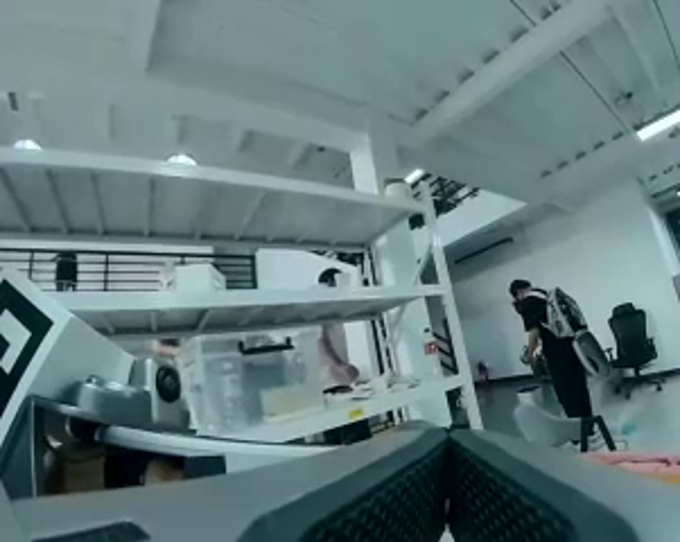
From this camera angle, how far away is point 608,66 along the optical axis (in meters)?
1.767

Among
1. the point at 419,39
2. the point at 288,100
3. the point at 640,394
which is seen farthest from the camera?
the point at 640,394

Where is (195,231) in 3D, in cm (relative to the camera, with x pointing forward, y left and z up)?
(158.7, 66.1, 17.3)

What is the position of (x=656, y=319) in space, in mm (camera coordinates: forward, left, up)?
(3014, -3849, -674)

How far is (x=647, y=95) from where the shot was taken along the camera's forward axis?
1976mm

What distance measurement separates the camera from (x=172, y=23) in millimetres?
1582

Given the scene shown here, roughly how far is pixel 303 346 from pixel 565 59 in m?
2.481

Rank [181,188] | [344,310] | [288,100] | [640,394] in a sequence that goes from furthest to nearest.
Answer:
[640,394] → [288,100] → [344,310] → [181,188]

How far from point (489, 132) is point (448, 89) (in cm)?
72.9

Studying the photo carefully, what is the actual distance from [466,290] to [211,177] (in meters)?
4.594

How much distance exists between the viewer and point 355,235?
6.181ft

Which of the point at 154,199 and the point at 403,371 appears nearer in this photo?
the point at 154,199

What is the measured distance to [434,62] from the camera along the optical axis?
1936mm

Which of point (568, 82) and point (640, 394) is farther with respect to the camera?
point (640, 394)

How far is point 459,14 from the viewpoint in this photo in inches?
62.10

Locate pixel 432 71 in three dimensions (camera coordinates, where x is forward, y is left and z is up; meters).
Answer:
(2.013, -0.548, 1.344)

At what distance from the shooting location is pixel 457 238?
4.485 metres

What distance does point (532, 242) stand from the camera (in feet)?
14.118

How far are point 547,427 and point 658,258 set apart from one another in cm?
350.0

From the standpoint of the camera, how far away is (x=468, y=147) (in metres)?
2.904

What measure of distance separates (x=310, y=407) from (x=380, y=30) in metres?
1.943

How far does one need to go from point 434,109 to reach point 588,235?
10.039 feet

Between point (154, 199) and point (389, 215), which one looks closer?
point (154, 199)
